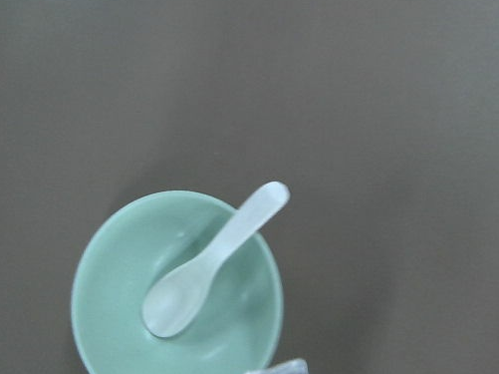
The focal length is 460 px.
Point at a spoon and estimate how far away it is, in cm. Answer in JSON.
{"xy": [173, 300], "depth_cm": 31.3}
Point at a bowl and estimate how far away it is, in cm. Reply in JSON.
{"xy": [162, 229], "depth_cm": 31.2}
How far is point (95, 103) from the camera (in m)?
0.38
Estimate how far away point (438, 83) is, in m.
0.33
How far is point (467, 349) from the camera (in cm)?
28.3
